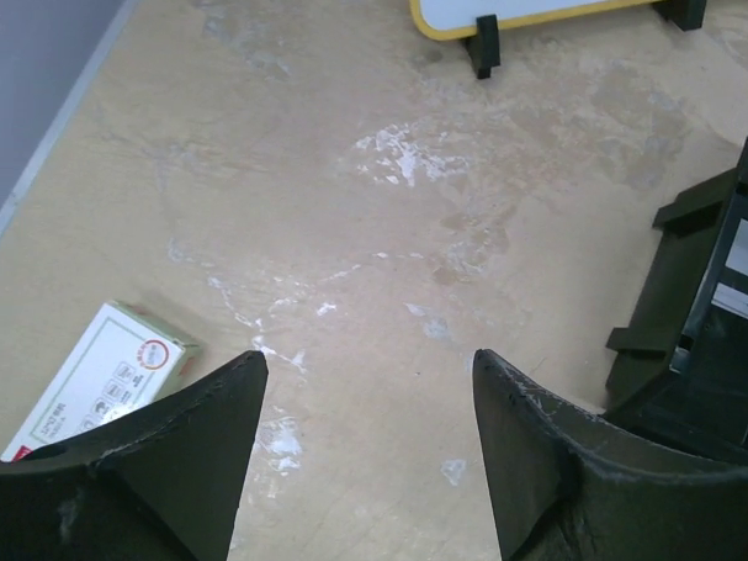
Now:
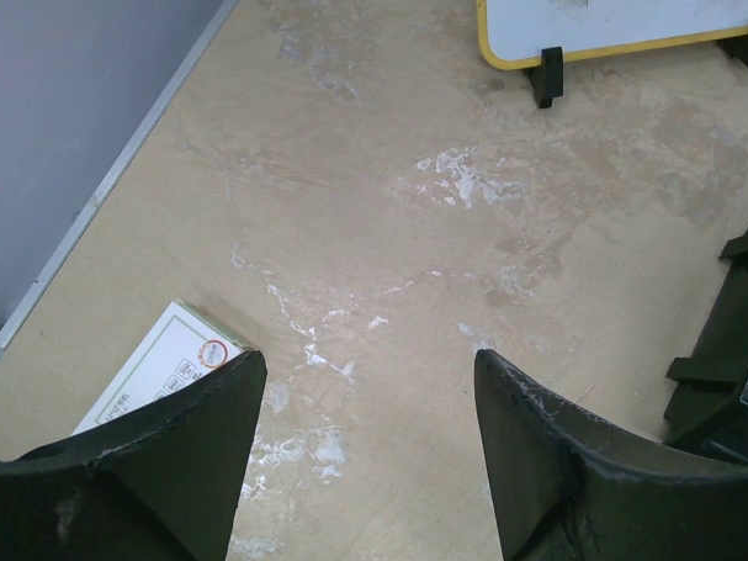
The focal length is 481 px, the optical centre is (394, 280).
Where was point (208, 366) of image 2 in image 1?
[149, 368]
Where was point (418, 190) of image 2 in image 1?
[359, 170]
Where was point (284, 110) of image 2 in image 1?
[213, 92]
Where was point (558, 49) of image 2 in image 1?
[493, 17]
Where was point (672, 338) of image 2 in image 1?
[614, 307]
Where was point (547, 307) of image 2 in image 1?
[496, 282]
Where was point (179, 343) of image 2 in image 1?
[115, 346]
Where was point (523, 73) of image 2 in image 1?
[459, 43]
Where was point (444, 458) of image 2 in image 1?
[401, 440]
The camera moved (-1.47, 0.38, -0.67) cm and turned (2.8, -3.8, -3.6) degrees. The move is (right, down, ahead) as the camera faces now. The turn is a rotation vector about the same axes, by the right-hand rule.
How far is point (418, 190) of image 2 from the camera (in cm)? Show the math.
Match in image 1: (359, 170)
Lens distortion: small
Corrected for the turn = (359, 170) rotated by (-2.8, 3.8, 3.6) degrees = (397, 194)
Shift in x = 397 - 418 = -21 px
Pixels from centre = 397 - 394 = 3 px
Depth = (focal length * move right - pixels from centre * move ahead) / shift = (481 * (-1.47) - 3 * (-0.67)) / (-21) = (-707.07 - (-2.01)) / (-21) = -705.06 / (-21) = 33.6 cm
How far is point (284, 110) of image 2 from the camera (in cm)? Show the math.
Match in image 1: (213, 92)
Lens distortion: small
Corrected for the turn = (213, 92) rotated by (-2.8, 3.8, 3.6) degrees = (262, 113)
Shift in x = 262 - 284 = -22 px
Pixels from centre = 262 - 394 = -132 px
Depth = (focal length * move right - pixels from centre * move ahead) / shift = (481 * (-1.47) - (-132) * (-0.67)) / (-22) = (-707.07 - 88.44) / (-22) = -795.51 / (-22) = 36.2 cm
